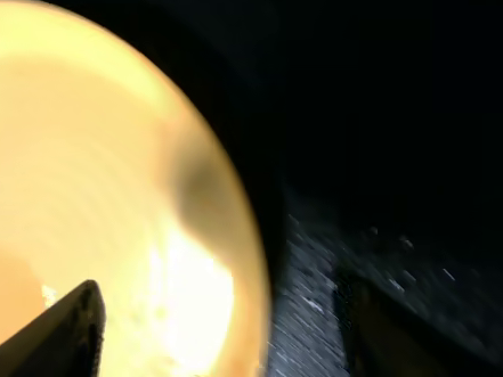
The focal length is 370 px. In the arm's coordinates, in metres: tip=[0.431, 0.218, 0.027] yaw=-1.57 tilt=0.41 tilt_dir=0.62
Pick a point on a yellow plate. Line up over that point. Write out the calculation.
Yellow plate: pixel (43, 172)
Going straight down, the gripper lands at: (231, 266)
Error right in the picture ≈ -0.071 m
Error up in the picture ≈ 0.029 m
Picture right, in the arm's axes = (cos(yaw), sin(yaw)) = (cos(-1.57), sin(-1.57)) = (0.001, -1.000)
Picture up, in the arm's axes = (-sin(yaw), cos(yaw)) = (1.000, 0.001)
Move = error right * picture right + error up * picture up = -0.071 * (0.001, -1.000) + 0.029 * (1.000, 0.001) = (0.029, 0.071) m
New position = tip + move = (0.431, 0.218) + (0.029, 0.071) = (0.460, 0.289) m
Length of the move = sqrt(0.029^2 + 0.071^2) = 0.077 m
Lined up before the move (within 0.02 m)? 0.077 >= 0.02, so no
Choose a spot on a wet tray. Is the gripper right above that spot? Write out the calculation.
Wet tray: pixel (305, 264)
Going straight down, the gripper lands at: (231, 266)
Error right in the picture ≈ 0.024 m
Error up in the picture ≈ 0.003 m
Picture right, in the arm's axes = (cos(yaw), sin(yaw)) = (cos(-1.57), sin(-1.57)) = (0.001, -1.000)
Picture up, in the arm's axes = (-sin(yaw), cos(yaw)) = (1.000, 0.001)
Move = error right * picture right + error up * picture up = 0.024 * (0.001, -1.000) + 0.003 * (1.000, 0.001) = (0.003, -0.024) m
New position = tip + move = (0.431, 0.218) + (0.003, -0.024) = (0.434, 0.194) m
Length of the move = sqrt(0.003^2 + (-0.024)^2) = 0.024 m
Lined up (within 0.02 m)? 0.024 >= 0.02, so no
